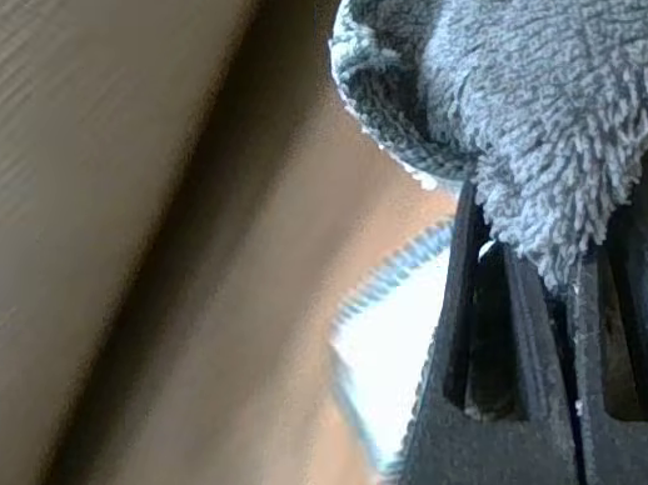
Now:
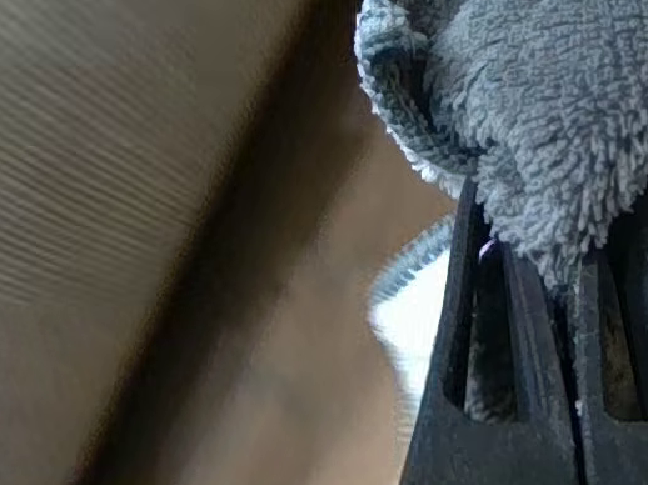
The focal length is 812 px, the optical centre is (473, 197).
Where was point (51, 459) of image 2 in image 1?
out of view
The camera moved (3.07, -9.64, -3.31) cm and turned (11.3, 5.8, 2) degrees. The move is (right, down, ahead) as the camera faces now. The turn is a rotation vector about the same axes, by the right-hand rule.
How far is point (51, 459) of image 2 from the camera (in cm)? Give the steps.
Match in image 1: out of view, so can't triangulate
Depth by eye ≈ 23.4 cm
